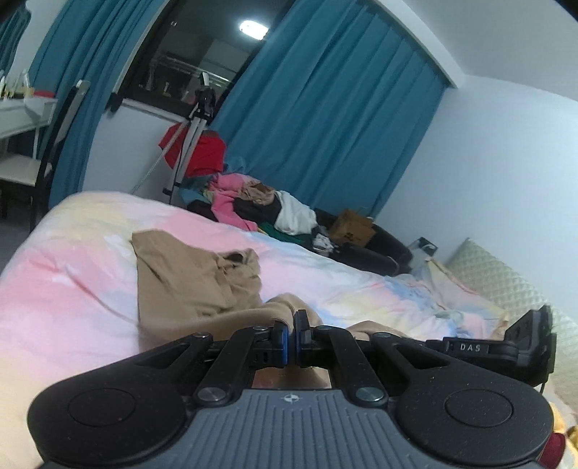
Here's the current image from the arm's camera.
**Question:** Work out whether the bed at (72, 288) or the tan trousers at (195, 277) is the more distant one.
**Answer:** The tan trousers.

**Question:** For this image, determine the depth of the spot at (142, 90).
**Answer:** 140.3 cm.

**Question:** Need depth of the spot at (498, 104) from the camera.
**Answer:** 149.6 cm.

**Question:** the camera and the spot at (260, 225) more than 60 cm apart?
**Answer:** Yes.

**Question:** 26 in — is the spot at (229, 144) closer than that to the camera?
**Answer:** No.

